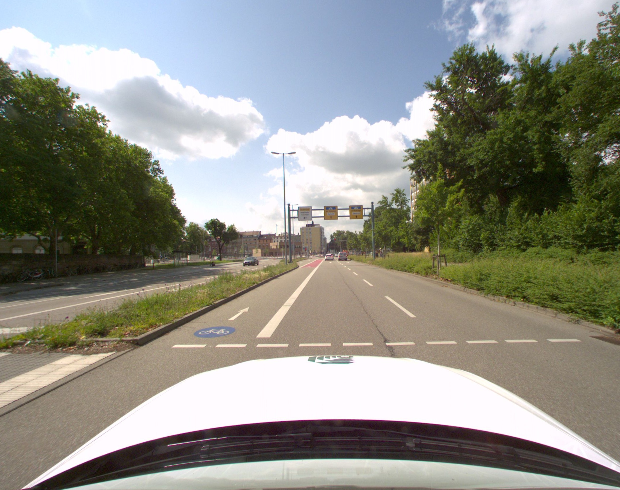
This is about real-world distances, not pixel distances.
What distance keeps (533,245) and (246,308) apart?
17.1 m

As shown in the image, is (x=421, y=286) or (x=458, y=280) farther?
(x=421, y=286)

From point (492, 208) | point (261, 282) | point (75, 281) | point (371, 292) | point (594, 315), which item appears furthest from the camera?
point (492, 208)

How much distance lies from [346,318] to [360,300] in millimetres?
2410

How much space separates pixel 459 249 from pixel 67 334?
2659cm

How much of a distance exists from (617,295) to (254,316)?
726 centimetres

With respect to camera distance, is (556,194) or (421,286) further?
(556,194)

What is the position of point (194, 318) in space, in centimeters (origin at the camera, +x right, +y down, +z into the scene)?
(-264, 168, 657)

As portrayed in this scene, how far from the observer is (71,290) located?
17.5m

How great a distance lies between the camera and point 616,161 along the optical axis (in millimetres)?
11150

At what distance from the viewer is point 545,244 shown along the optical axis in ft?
49.7

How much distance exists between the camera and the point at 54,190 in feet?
71.2

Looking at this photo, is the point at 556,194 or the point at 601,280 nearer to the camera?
the point at 601,280

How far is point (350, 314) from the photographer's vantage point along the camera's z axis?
653 centimetres

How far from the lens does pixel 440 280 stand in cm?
1251

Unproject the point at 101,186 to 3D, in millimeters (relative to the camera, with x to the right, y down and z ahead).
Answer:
(-18643, -5141, 26499)

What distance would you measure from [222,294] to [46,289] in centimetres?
1717

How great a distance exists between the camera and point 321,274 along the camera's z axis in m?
19.6

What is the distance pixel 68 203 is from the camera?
21976mm

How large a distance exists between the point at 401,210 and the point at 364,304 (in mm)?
60245

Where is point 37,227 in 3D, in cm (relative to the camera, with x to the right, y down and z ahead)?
(-2247, -143, 2464)

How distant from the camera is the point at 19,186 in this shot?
1907 centimetres

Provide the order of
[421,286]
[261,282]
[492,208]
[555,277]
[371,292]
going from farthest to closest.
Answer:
[492,208], [261,282], [421,286], [371,292], [555,277]
